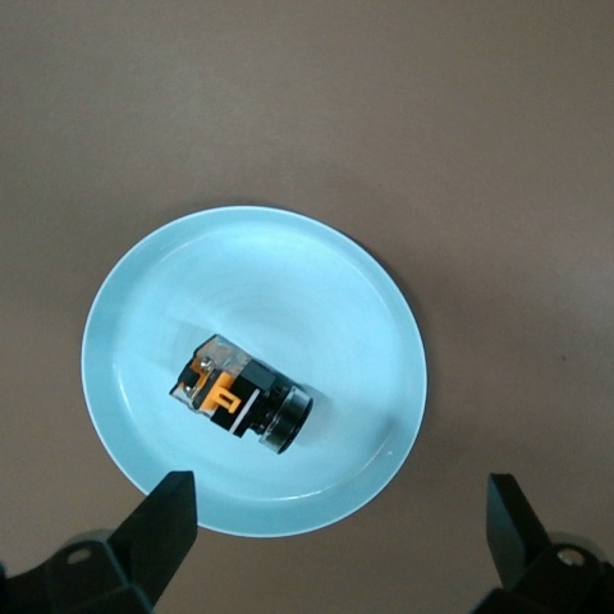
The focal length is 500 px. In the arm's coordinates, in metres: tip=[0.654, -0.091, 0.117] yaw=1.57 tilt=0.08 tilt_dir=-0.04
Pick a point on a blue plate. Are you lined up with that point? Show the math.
Blue plate: at (125, 326)
Where the gripper would land: (354, 388)
Gap right in the picture ≈ -0.125 m
Gap up in the picture ≈ 0.037 m
Picture right, in the arm's axes = (cos(yaw), sin(yaw)) = (cos(1.57), sin(1.57)) = (0.001, 1.000)
Picture up, in the arm's axes = (-sin(yaw), cos(yaw)) = (-1.000, 0.001)
Move = gap right * picture right + gap up * picture up = -0.125 * (0.001, 1.000) + 0.037 * (-1.000, 0.001) = (-0.037, -0.125) m
New position = tip + move = (0.654, -0.091) + (-0.037, -0.125) = (0.617, -0.216) m
Length of the move = sqrt((-0.037)^2 + (-0.125)^2) = 0.130 m
Lined up (within 0.02 m)? 0.130 >= 0.02, so no
